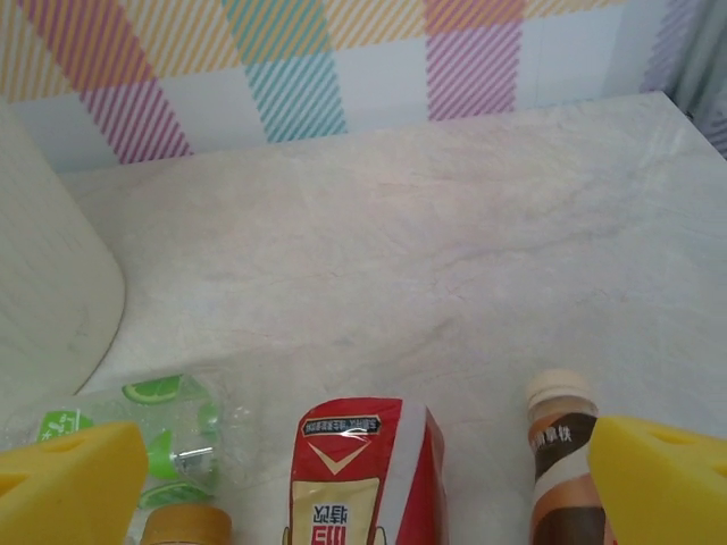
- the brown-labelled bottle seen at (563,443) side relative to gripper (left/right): right
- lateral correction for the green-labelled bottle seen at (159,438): left
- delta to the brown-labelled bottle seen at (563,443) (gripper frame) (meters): 0.089 to the right; 0.081 down; 0.075 forward
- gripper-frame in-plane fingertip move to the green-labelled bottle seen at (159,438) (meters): 0.096 to the left; 0.090 down
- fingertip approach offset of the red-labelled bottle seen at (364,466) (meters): 0.059
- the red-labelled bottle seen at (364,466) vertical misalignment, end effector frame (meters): 0.076 down
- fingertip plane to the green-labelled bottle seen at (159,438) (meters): 0.086
